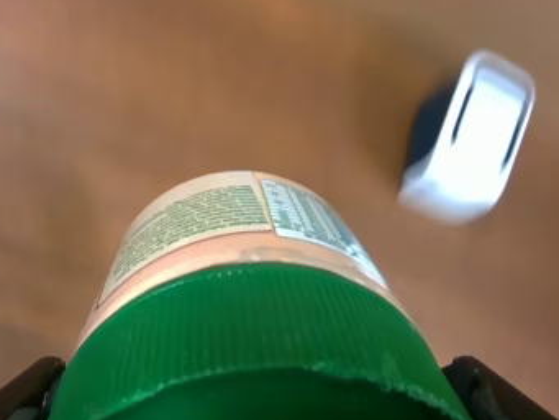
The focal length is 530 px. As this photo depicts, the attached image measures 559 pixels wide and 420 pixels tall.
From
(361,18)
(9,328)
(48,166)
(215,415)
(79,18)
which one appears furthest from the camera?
(361,18)

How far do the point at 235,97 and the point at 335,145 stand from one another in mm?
109

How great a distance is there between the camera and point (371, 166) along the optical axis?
53.5 centimetres

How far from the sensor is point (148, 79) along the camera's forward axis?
0.450m

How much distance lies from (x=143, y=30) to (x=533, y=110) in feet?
1.441

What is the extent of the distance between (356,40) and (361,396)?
53.8 centimetres

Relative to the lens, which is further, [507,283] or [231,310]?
[507,283]

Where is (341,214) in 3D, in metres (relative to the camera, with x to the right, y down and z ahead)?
(0.058, 0.004, 0.506)

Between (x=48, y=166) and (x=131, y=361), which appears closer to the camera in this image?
(x=131, y=361)

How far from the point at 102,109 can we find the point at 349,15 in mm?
271

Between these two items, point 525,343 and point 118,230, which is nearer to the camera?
point 118,230

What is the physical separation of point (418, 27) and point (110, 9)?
0.980 feet

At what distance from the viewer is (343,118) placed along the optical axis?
1.746ft

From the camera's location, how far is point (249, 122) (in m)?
0.484

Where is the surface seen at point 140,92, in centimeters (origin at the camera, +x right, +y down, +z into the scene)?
(-11.7, -9.9, 44.3)

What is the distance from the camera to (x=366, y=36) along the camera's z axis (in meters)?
0.560

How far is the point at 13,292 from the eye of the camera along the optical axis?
14.46 inches

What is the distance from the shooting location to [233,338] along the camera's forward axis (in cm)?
6.8

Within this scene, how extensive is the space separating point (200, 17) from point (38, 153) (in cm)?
19.6

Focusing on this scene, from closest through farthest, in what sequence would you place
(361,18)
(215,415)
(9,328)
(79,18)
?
(215,415)
(9,328)
(79,18)
(361,18)

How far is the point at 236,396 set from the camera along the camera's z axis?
6.5cm

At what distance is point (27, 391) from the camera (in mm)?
77

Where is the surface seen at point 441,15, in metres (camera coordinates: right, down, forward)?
(0.157, -0.189, 0.516)
